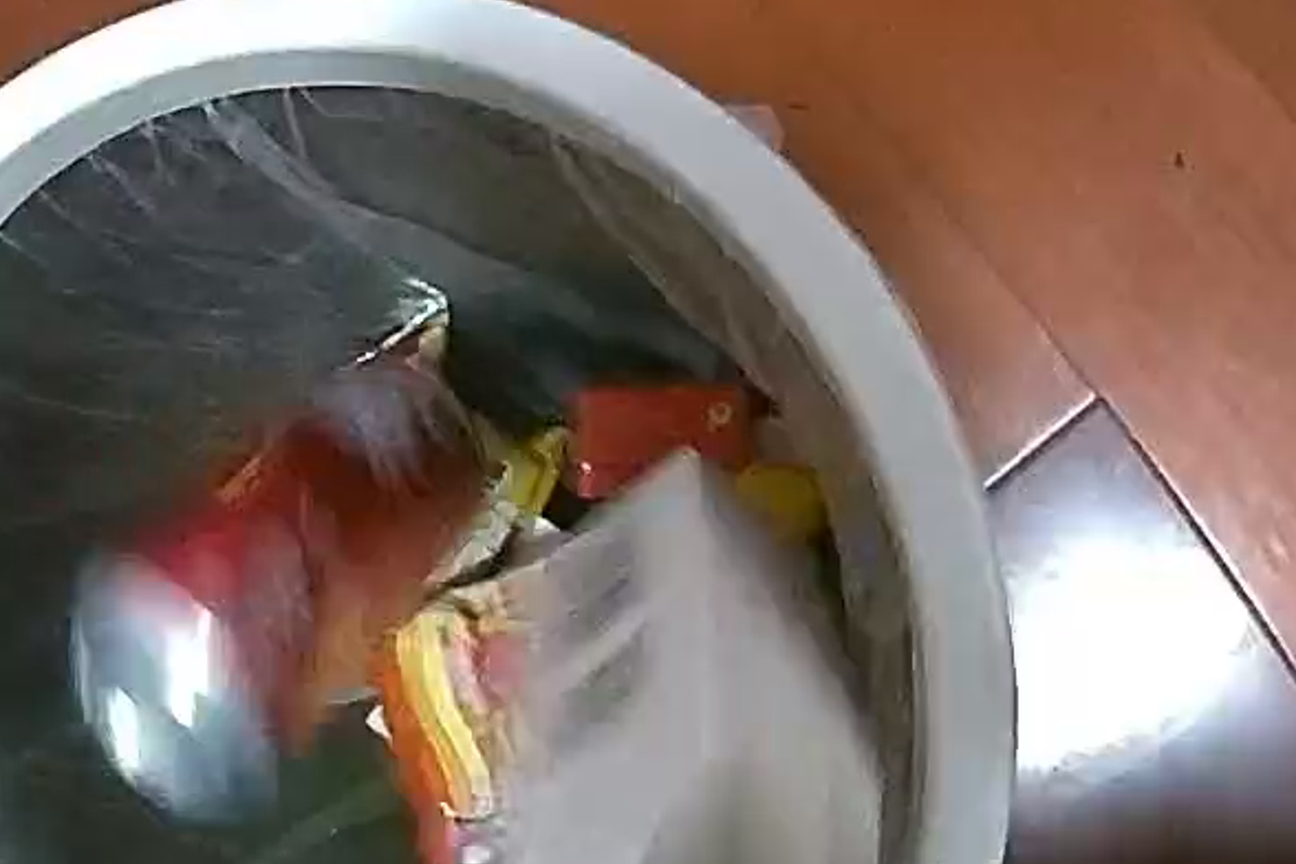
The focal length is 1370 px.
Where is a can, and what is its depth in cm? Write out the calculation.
Pixel: (360, 516)
Opposite edges: (100, 742), (481, 446)
Span in pixels = sqrt((481 - 100)**2 + (742 - 446)**2) = 482 px
True span ~ 14.2 cm
Distance from the camera = focal length * true span / span in pixels = 1370 * 14.2 / 482 = 40.4 cm
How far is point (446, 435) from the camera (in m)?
0.405
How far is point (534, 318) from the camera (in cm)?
40.4
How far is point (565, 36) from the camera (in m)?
0.203
